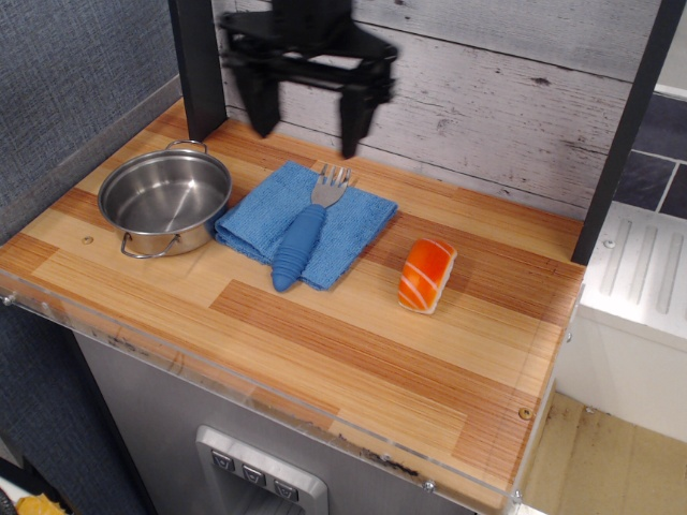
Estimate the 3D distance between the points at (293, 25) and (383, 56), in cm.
4.8
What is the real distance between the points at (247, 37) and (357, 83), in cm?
6.5
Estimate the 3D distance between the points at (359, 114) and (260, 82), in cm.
6.2
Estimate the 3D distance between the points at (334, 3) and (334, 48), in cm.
2.2
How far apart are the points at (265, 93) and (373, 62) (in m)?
0.070
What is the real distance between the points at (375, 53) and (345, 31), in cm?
2.6
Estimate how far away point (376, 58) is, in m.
0.329
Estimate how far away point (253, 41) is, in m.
0.359
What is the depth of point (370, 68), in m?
0.341
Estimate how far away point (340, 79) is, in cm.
34.9
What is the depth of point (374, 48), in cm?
33.3
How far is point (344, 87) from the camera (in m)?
0.342
